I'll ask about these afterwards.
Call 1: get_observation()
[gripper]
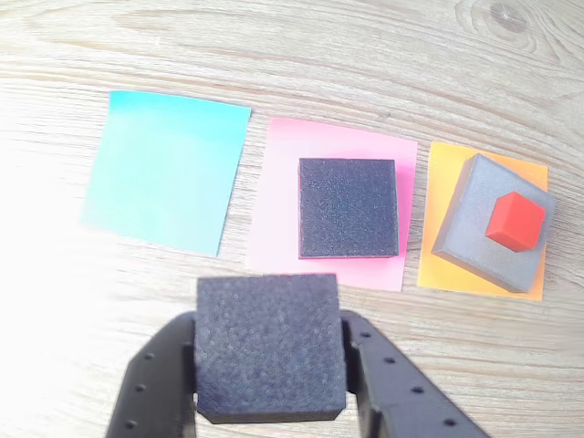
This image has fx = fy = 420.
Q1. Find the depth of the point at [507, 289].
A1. 28.8 cm

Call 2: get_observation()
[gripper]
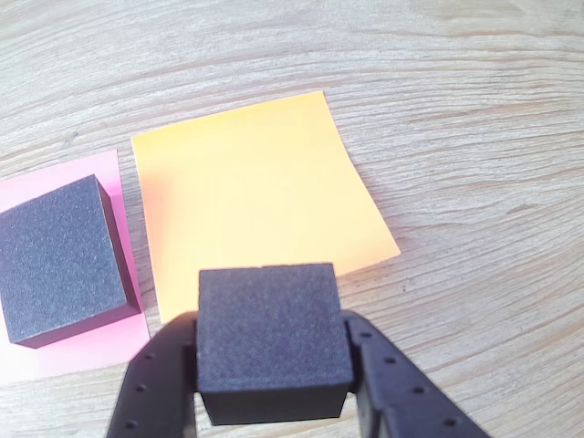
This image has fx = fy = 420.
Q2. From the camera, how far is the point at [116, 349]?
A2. 22.4 cm

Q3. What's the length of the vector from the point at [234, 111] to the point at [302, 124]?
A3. 5.0 cm

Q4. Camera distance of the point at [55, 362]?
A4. 21.8 cm

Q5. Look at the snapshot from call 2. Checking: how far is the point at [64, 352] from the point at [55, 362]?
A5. 1.1 cm

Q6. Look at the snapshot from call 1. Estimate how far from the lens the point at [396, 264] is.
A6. 29.6 cm

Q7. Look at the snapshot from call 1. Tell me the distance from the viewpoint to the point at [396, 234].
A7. 28.0 cm

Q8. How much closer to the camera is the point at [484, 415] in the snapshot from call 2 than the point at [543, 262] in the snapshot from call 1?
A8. 8.7 cm

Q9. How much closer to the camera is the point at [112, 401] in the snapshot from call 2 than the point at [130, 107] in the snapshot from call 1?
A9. 11.3 cm

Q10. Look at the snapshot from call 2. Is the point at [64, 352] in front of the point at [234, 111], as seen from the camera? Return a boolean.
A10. True

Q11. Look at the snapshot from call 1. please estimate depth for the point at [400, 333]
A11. 28.6 cm

